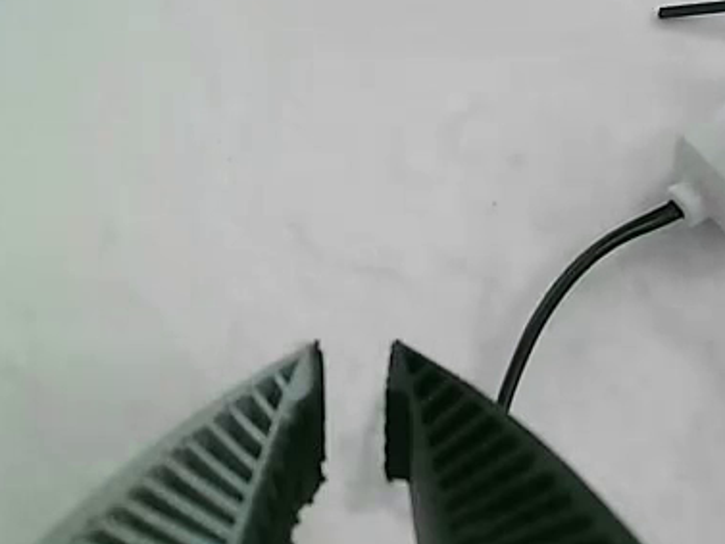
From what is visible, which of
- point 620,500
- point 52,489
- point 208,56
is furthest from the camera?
point 208,56

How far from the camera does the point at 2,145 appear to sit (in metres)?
0.294

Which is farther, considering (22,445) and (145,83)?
(145,83)

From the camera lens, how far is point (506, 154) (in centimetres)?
23.7

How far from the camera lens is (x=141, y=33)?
299mm

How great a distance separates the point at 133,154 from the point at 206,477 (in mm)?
191

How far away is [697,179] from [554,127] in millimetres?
42

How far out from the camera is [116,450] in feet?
0.760

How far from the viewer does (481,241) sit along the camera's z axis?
228 millimetres

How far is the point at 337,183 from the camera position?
248mm

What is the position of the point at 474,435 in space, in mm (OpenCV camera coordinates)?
(14, 20, 110)

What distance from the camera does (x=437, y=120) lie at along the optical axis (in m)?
0.248

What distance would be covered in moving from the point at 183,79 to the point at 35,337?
0.094 m

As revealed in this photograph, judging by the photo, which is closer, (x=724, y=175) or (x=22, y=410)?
(x=724, y=175)

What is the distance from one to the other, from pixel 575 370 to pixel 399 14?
12.8 cm

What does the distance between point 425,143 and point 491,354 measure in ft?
0.219

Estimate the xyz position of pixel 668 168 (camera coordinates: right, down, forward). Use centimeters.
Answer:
(7.9, -2.7, 22.1)

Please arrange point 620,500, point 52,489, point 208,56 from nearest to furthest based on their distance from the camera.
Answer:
point 620,500, point 52,489, point 208,56

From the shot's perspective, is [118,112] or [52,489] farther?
[118,112]

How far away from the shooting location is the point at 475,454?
4.19 inches

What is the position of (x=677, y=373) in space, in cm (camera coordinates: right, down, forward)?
(7.2, 2.3, 20.0)

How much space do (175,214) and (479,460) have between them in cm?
17.4

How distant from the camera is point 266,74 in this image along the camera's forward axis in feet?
0.899
